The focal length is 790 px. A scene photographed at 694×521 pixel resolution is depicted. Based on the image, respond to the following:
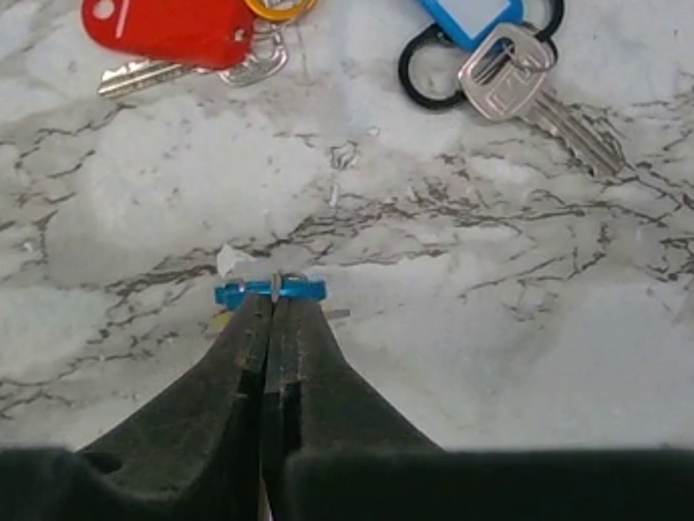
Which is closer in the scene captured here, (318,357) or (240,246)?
(318,357)

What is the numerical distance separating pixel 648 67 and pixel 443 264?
0.262 ft

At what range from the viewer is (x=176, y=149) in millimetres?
217

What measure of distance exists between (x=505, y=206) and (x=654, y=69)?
57mm

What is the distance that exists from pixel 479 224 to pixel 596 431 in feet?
0.22

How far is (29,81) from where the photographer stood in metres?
0.21

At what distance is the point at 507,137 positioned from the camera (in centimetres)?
22.1

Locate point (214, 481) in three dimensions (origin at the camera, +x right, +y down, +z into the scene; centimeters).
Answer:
(-1.1, 1.8, 6.7)

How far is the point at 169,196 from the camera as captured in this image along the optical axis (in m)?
0.22

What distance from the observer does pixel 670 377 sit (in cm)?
22.6

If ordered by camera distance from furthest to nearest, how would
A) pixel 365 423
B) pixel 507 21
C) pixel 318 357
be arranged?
pixel 507 21 > pixel 318 357 > pixel 365 423

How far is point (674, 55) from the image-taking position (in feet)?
0.73

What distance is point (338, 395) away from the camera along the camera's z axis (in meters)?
0.10

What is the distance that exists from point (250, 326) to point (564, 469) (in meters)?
0.09

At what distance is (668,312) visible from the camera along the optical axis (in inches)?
8.85

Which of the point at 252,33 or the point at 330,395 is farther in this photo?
the point at 252,33

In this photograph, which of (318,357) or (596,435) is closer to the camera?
(318,357)

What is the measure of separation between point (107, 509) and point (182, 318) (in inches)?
7.28

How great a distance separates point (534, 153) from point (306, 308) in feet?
0.36

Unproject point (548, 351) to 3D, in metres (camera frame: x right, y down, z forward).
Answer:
(0.056, 0.025, 0.224)

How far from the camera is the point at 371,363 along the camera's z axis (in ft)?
0.73

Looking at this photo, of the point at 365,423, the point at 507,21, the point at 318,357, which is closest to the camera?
the point at 365,423

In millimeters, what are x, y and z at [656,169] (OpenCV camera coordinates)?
(86, -25, 223)
